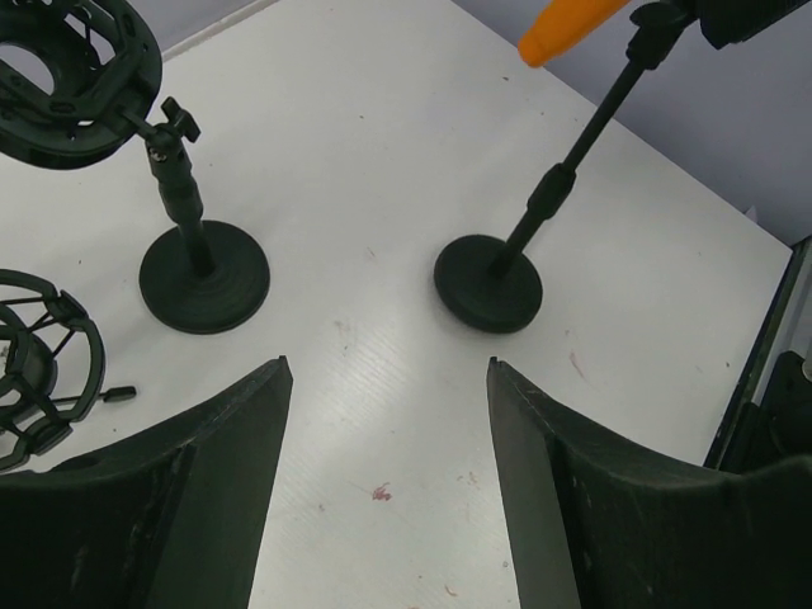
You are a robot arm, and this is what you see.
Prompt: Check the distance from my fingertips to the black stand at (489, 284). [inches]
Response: Approximately 13.6 inches.

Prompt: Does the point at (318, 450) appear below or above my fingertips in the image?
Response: Below.

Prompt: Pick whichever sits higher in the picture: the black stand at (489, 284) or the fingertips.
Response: The black stand at (489, 284).

